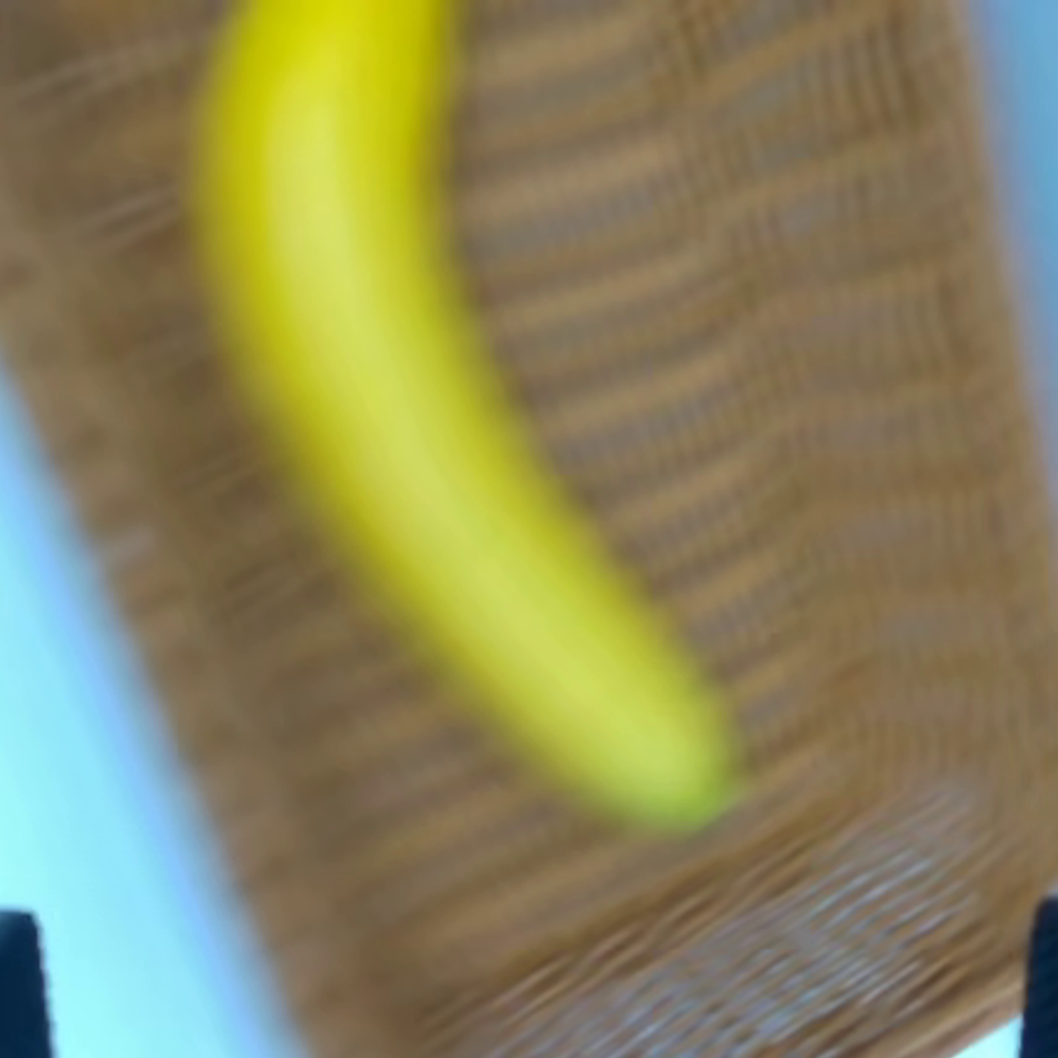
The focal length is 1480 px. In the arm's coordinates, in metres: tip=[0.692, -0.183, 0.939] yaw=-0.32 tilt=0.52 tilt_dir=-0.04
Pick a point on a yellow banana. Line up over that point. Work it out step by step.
Yellow banana: pixel (342, 310)
Spot straight below the gripper: (110, 617)
Gap right in the image ≈ 0.049 m
Gap up in the image ≈ 0.045 m
Image right, in the arm's axes = (cos(yaw), sin(yaw)) = (cos(-0.32), sin(-0.32)) = (0.949, -0.315)
Image up, in the arm's axes = (-sin(yaw), cos(yaw)) = (0.315, 0.949)
Move = gap right × image right + gap up × image up = 0.049 × (0.949, -0.315) + 0.045 × (0.315, 0.949) = (0.061, 0.027) m
Goal = tip + move = (0.692, -0.183) + (0.061, 0.027) = (0.753, -0.156) m
Distance to move = √(0.061² + 0.027²) = 0.067 m
Lined up already (within 0.02 m)? 0.067 ≥ 0.02, so no
